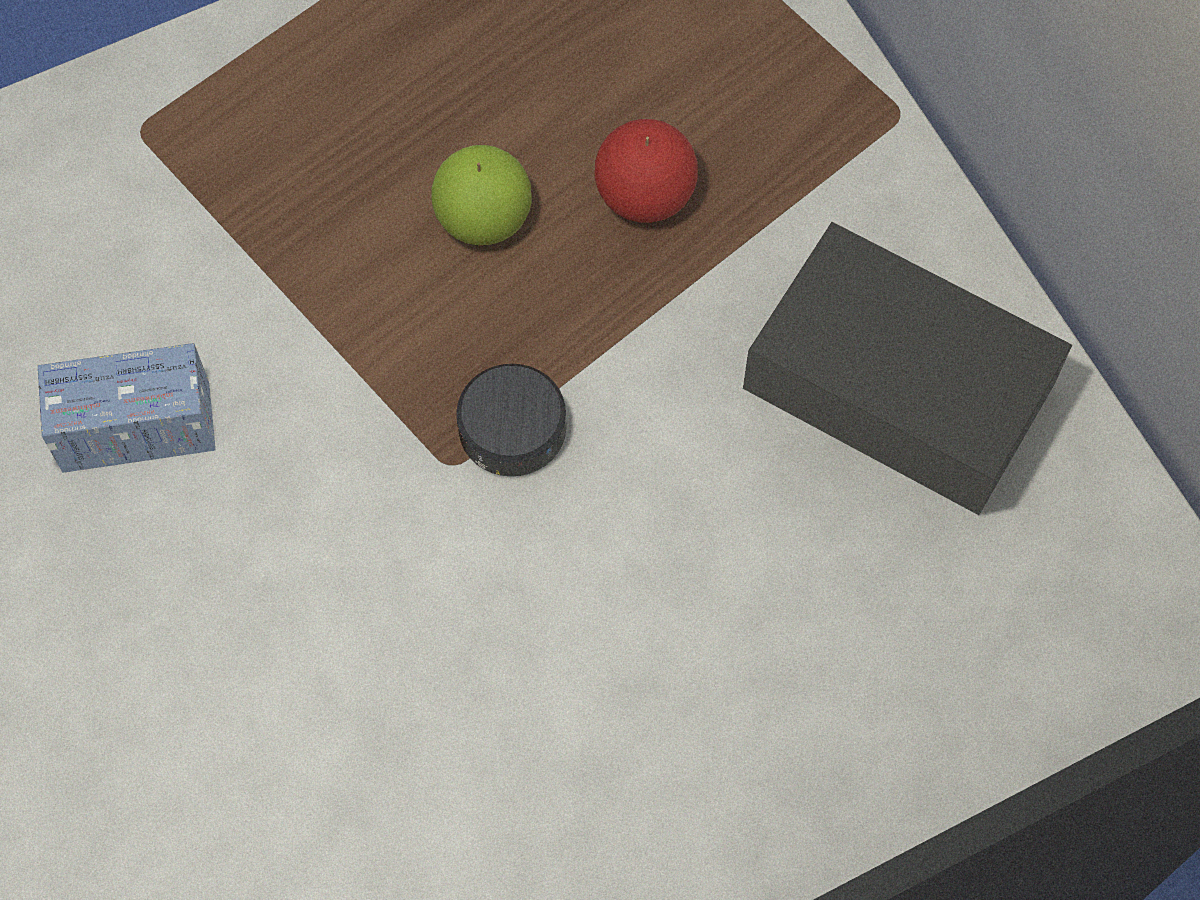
Query: Find the distance between the point at 191,469 and the camera.
Result: Depth: 1.65 m.
Query: Find the distance between the can @ 511,419 and the camera.
Result: Depth: 1.63 m.
Query: Find the distance between the box @ 904,366 and the camera.
Result: Depth: 1.61 m.
Query: Find the distance between the point at 35,841 and the camera.
Result: Depth: 1.53 m.
